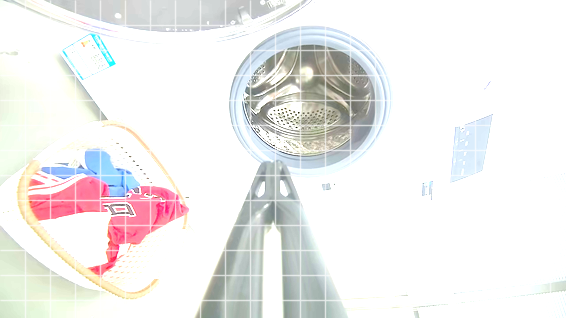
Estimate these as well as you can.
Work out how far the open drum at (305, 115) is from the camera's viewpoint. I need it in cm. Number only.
51.0

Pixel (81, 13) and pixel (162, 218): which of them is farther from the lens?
pixel (162, 218)

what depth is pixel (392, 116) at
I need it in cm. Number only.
45.1

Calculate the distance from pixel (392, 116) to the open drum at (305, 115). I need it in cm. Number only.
18.6

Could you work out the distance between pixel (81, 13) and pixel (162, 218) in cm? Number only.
42.1

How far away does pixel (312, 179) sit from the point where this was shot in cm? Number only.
56.7

